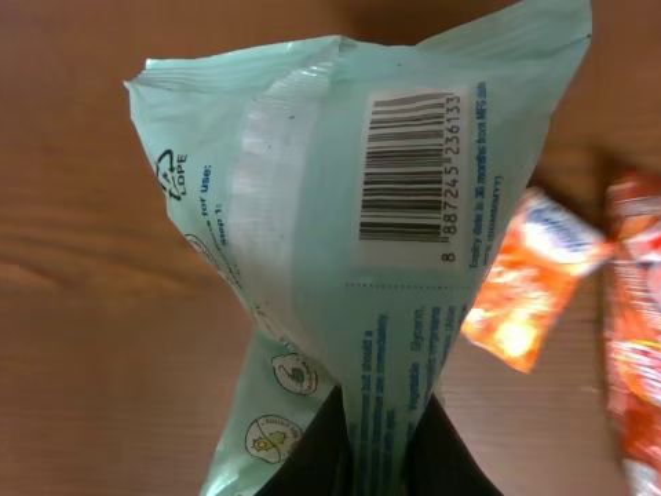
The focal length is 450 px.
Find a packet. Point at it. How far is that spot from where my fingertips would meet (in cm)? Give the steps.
Where the fingertips would meet: at (371, 407), depth ≈ 9.5 cm
Packet: at (554, 248), depth ≈ 20.3 cm
Ahead = object depth - fingertip depth = 20.3 - 9.5 = 10.8 cm
Right of the fingertips ≈ 8.2 cm
Down from the fingertips ≈ -3.4 cm
Total distance = √(ahead² + right² + down²) = √(10.8² + 8.2² + (-3.4)²) = 14.0 cm
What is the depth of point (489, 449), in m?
0.240
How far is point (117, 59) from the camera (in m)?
0.247
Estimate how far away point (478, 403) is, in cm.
24.0
